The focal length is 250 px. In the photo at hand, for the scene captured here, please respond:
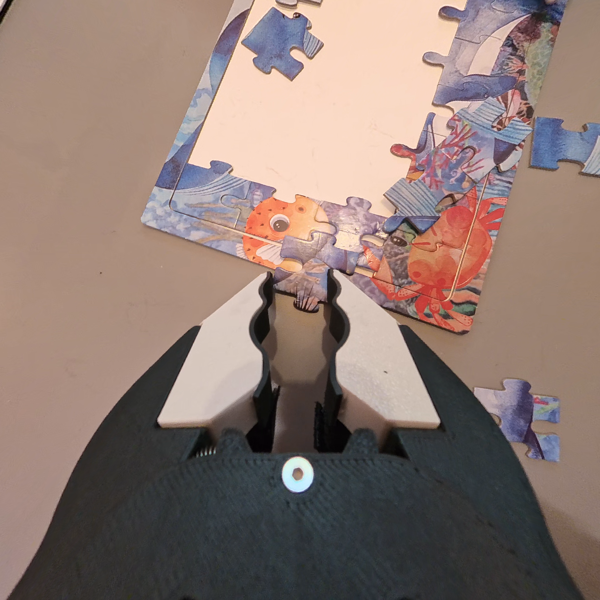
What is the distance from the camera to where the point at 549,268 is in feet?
0.49

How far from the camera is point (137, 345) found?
6.18 inches

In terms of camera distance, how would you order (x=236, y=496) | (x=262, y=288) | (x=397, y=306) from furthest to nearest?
(x=397, y=306) > (x=262, y=288) > (x=236, y=496)

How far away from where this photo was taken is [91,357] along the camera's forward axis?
0.16 meters

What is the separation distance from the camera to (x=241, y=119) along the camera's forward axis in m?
0.17

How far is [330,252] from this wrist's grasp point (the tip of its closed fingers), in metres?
0.03

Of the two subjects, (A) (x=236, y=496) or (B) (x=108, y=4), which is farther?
(B) (x=108, y=4)

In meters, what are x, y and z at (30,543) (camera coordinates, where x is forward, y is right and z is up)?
(0.146, -0.157, -0.141)

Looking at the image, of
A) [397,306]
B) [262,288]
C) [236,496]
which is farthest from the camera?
[397,306]

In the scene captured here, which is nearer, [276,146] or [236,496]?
[236,496]

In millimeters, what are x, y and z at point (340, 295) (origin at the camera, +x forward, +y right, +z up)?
(110, 18, 2)

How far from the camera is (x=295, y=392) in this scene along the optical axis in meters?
0.15

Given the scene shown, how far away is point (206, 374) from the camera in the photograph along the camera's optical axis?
7.4cm

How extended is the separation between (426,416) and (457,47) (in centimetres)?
23.5

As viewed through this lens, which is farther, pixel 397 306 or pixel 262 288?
pixel 397 306

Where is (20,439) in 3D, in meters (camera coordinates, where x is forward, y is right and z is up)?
(0.153, -0.170, -0.085)

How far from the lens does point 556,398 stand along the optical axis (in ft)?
0.47

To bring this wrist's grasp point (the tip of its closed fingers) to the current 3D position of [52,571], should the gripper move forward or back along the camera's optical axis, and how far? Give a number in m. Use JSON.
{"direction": "back", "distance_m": 0.111}

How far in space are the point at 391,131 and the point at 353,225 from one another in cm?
6.9

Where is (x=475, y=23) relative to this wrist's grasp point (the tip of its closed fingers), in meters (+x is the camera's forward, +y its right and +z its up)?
(0.017, 0.118, 0.170)

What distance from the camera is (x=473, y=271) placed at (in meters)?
0.15

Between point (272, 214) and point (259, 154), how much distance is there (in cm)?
4.3

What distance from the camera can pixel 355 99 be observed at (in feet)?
0.55

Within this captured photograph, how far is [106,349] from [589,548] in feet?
0.97

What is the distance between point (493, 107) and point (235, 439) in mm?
234

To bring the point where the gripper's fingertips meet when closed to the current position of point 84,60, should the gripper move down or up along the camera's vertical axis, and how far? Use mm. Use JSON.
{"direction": "up", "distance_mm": 156}

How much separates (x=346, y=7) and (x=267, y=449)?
296mm
